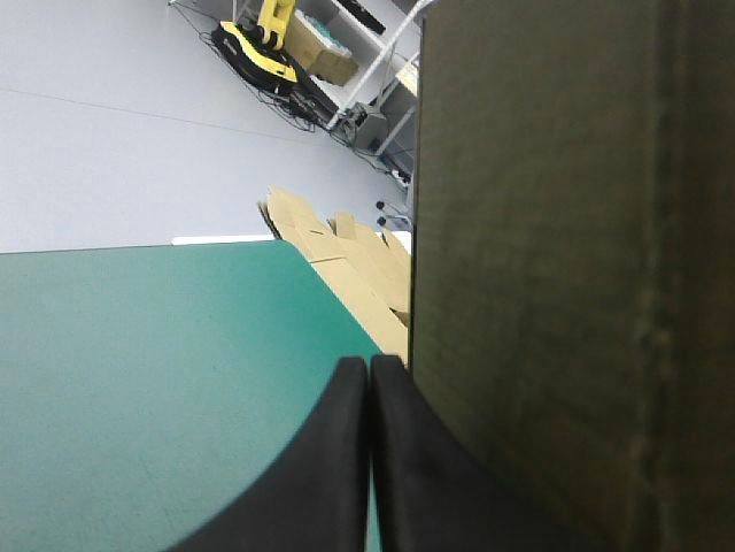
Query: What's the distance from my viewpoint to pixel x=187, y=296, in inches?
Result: Depth: 28.3 in.
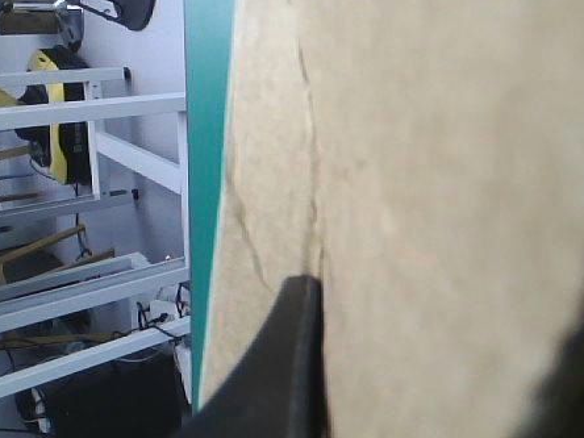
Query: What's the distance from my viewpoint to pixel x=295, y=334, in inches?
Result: Depth: 3.8 in.
